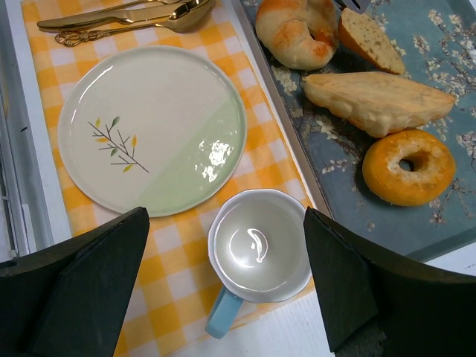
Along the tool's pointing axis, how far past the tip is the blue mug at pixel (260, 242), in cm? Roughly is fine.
Still 6 centimetres.
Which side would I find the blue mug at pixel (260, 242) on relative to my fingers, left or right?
From what I can see, right.
